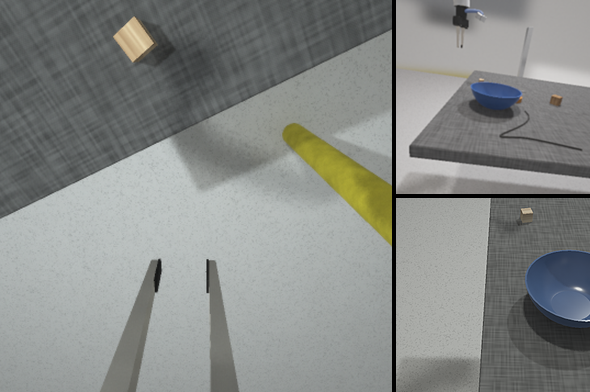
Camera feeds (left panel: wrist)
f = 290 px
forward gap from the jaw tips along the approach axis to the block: 0.149 meters
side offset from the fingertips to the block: Left by 0.048 meters
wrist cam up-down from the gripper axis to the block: Up by 0.117 meters
